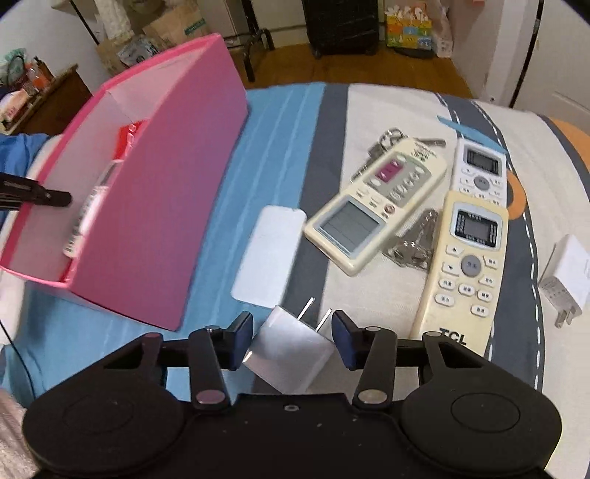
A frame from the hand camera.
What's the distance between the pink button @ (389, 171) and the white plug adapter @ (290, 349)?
15.3cm.
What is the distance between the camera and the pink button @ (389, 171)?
20.2cm.
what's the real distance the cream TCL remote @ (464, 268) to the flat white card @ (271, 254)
13.5cm.
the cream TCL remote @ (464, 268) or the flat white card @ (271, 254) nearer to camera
The cream TCL remote.
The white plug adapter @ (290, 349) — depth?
15.4cm.
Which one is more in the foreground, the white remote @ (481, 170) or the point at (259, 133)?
The white remote @ (481, 170).
